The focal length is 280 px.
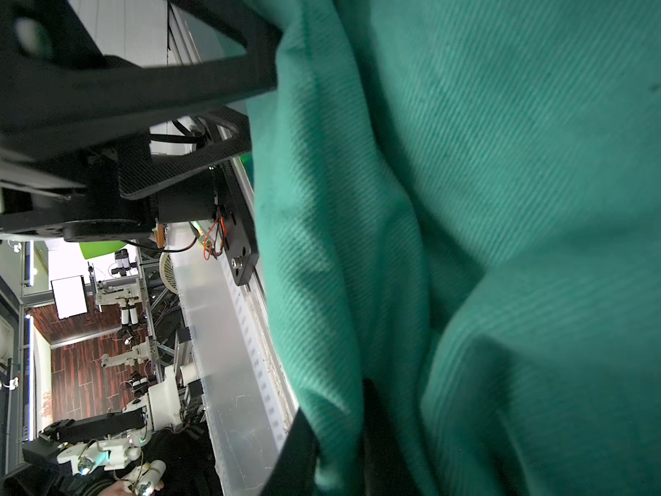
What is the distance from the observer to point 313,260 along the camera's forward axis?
84 millimetres

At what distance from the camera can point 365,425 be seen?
3.01 inches

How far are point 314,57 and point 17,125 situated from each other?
71 mm

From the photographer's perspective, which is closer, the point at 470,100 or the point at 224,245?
the point at 470,100

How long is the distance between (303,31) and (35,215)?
0.206m

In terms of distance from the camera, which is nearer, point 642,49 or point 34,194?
point 642,49

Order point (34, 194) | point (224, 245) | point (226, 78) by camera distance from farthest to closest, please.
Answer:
point (224, 245) > point (34, 194) > point (226, 78)

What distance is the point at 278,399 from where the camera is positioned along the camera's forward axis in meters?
0.247

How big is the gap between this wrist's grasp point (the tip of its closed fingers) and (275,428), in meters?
0.205

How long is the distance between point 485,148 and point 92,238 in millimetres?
247

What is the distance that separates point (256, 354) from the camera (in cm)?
28.0

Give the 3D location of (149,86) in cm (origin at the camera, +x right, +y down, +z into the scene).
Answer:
(-4.6, -3.8, 6.9)

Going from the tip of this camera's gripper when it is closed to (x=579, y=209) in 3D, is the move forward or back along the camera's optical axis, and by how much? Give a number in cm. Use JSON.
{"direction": "back", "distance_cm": 3.7}

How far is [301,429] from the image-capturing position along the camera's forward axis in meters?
0.074

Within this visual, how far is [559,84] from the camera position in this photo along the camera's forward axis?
0.188 ft

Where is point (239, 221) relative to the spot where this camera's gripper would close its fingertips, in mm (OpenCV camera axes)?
(-79, -71, 149)

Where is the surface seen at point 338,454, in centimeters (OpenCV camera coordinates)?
(0.2, 4.7, 6.8)

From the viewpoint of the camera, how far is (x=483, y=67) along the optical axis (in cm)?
6.2

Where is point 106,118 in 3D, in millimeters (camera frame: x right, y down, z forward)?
(-55, -30, 67)

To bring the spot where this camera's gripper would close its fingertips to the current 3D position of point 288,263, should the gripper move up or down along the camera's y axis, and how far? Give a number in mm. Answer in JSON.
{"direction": "up", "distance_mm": 45}

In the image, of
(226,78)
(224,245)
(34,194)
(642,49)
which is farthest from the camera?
(224,245)

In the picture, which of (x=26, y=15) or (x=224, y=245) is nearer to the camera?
(x=26, y=15)

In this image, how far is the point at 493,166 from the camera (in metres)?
0.067

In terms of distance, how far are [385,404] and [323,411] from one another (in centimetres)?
2.6

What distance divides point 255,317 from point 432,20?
25.1 centimetres

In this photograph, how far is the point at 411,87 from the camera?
0.074 meters
